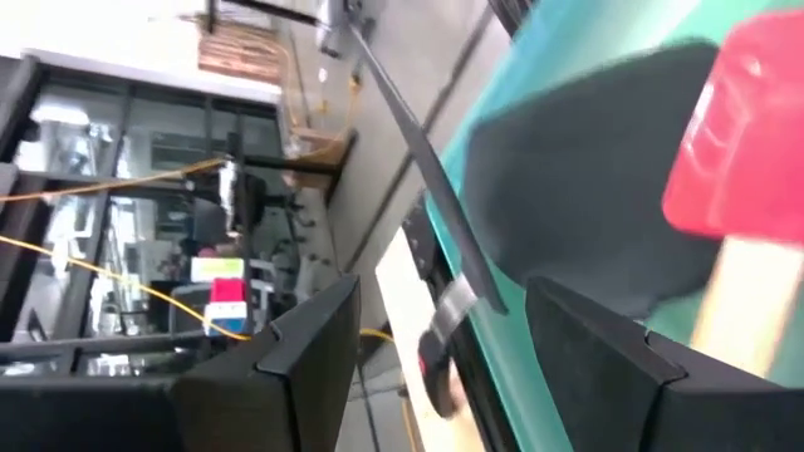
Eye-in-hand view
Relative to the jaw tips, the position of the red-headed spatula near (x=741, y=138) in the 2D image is higher.
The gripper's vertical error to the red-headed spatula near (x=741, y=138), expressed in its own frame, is 1.5 inches up.
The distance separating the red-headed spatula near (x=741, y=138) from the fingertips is 4.7 inches.
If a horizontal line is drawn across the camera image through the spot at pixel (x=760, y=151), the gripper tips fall below it.
